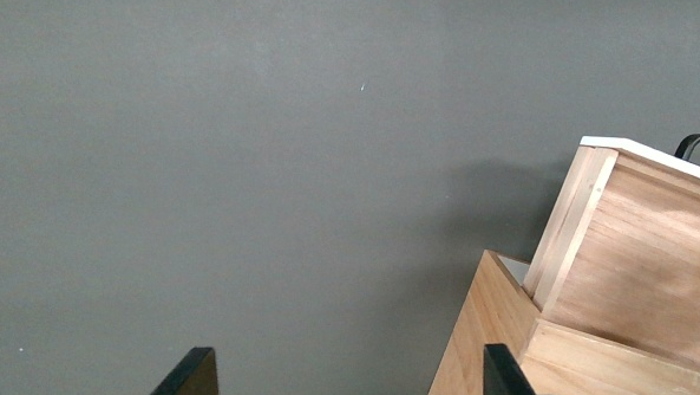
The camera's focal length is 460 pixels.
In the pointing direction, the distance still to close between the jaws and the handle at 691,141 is 0.261 m.
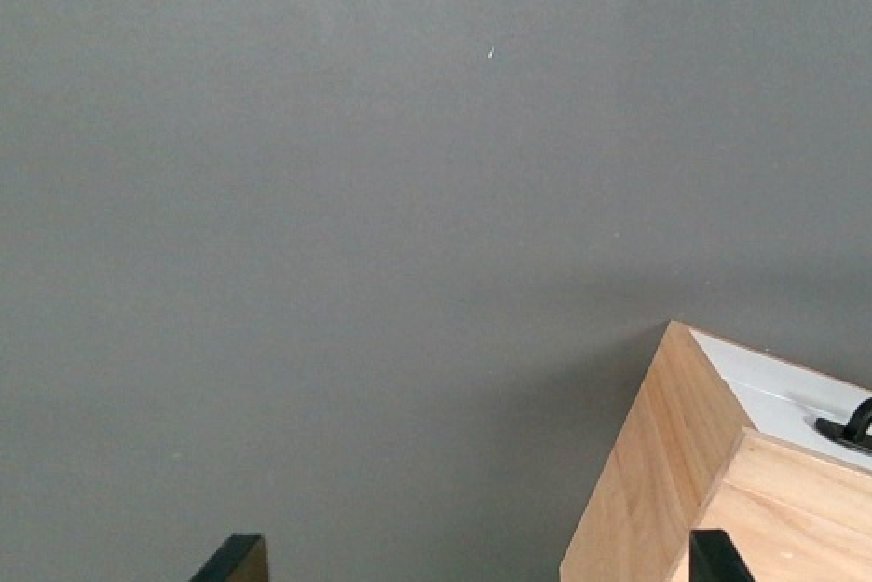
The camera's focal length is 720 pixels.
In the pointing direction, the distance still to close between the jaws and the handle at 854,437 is 0.279 m.
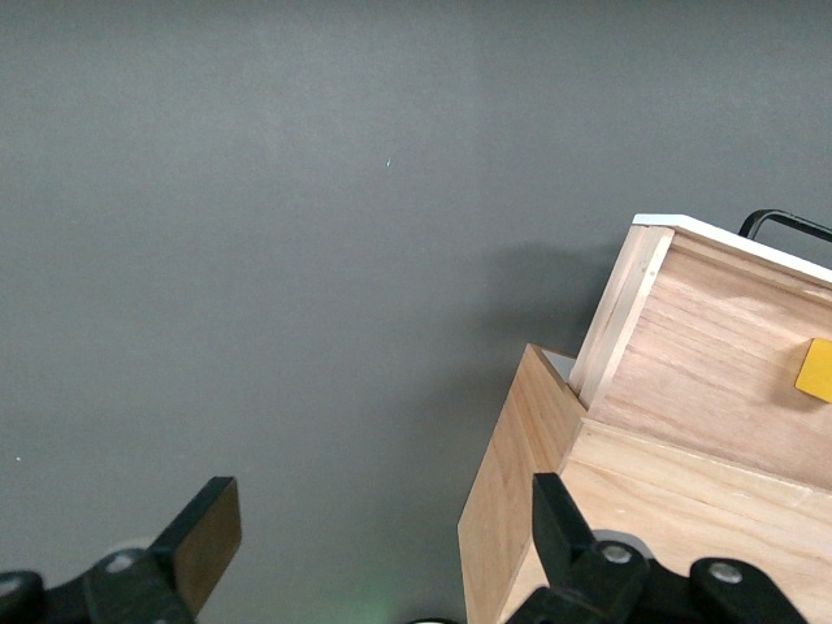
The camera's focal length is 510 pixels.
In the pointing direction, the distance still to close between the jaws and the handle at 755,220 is 0.250 m.
